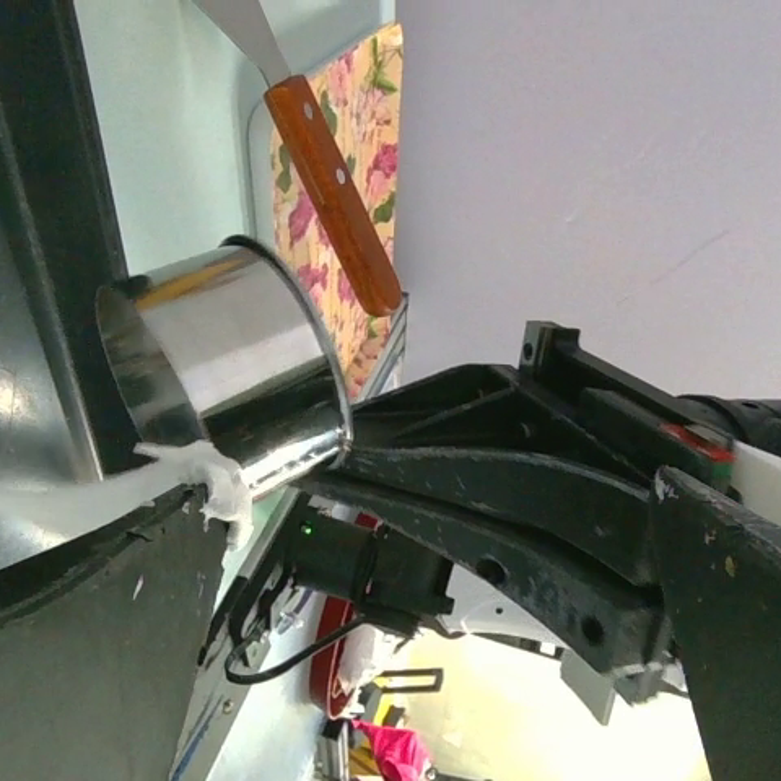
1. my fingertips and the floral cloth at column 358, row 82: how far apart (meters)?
0.414 meters
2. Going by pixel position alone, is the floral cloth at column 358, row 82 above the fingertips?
yes
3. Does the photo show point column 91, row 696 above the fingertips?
no
